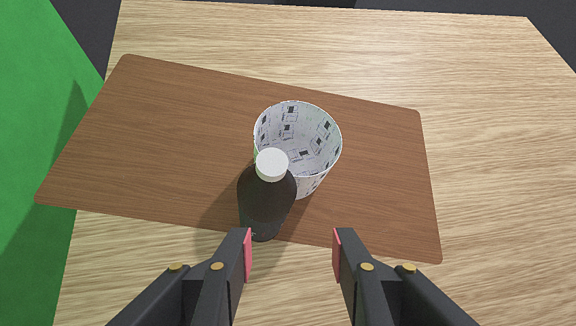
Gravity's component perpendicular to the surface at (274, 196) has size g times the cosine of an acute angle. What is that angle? 63°.
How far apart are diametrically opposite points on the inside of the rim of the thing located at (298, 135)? 0.13 m.
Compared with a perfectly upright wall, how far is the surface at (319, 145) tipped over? 2°.
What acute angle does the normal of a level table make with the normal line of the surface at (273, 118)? 88°.
